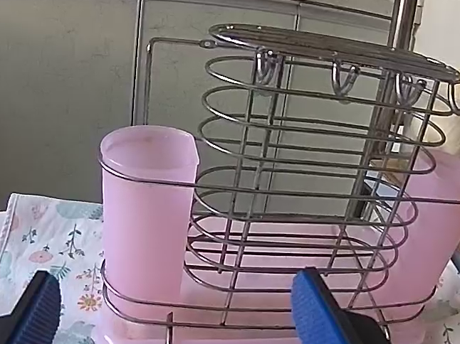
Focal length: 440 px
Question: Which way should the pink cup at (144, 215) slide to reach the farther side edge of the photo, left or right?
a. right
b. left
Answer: a

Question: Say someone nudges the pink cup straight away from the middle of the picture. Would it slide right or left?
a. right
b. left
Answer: b

